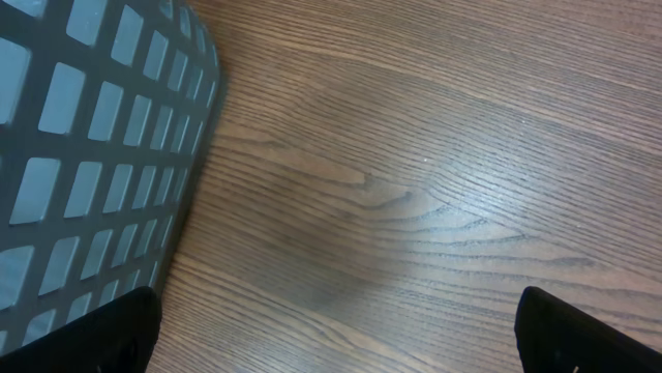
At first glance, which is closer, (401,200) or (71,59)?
(71,59)

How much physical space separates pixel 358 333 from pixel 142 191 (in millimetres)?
196

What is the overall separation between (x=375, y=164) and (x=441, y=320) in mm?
137

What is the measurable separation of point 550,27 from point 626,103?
8.2 centimetres

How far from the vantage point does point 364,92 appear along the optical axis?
0.281 metres

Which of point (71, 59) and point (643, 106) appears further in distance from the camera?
point (643, 106)

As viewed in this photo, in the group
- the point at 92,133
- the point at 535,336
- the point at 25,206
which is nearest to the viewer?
the point at 535,336

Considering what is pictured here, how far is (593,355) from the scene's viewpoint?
0.209 feet

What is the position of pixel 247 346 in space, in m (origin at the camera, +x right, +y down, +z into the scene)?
(-0.073, 0.137, 0.289)

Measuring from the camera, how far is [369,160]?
27.9 centimetres

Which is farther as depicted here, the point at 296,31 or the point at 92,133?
the point at 296,31

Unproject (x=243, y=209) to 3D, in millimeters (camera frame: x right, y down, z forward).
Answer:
(-77, 19, 291)

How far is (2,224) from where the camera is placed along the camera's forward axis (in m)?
0.119

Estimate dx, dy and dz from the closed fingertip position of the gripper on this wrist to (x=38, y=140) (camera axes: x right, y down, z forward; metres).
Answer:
(-0.107, -0.051, 0.027)

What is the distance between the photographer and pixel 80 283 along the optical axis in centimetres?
16.9

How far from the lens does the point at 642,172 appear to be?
0.255 m

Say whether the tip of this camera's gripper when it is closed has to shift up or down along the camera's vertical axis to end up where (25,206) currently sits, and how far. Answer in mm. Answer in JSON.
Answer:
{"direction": "up", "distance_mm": 27}

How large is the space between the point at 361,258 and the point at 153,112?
0.184 metres

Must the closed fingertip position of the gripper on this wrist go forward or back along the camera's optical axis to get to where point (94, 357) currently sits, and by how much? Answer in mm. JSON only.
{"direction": "back", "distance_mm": 25}

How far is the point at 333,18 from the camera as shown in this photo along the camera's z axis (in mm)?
285

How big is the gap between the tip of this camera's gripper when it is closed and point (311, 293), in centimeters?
19.6

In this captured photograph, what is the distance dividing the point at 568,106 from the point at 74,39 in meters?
0.315

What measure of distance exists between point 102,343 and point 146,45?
144 mm

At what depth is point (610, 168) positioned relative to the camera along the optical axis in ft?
0.847

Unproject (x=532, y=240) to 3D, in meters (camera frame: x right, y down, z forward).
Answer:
(0.158, 0.042, 0.264)

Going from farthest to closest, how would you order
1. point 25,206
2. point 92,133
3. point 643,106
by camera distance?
point 643,106 > point 92,133 > point 25,206

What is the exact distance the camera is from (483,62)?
270 mm
